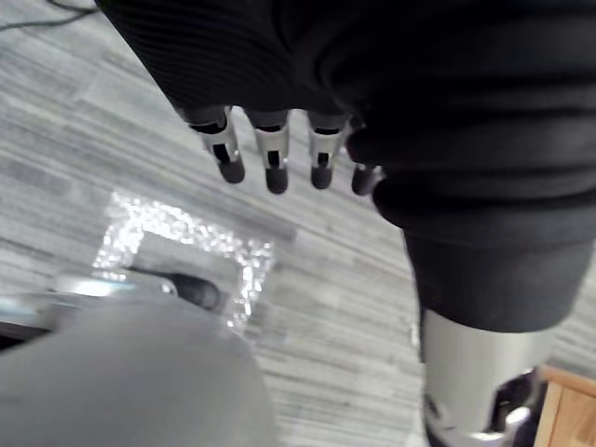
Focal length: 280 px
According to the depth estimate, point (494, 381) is 3.2 inches from the camera.
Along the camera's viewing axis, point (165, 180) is 22.4 inches out.
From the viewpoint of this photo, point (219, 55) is 3.0 inches away.
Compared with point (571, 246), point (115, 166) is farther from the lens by 19.3 inches.
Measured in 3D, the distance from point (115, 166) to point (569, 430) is 50.5 inches.
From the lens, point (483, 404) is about 3.4 inches away.
